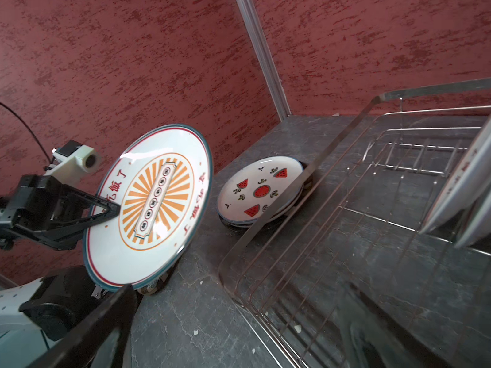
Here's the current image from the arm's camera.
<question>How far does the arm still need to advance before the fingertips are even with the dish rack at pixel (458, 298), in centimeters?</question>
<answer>About 7.3 centimeters</answer>
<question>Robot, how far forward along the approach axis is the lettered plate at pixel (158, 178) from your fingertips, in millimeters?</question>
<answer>About 186 millimeters</answer>
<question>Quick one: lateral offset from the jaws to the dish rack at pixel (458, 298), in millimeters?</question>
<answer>233 millimeters right</answer>
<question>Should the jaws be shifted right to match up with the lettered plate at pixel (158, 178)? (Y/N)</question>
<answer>N</answer>
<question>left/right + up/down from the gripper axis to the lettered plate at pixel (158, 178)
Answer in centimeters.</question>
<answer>9.7 centimeters left, then 3.6 centimeters down</answer>
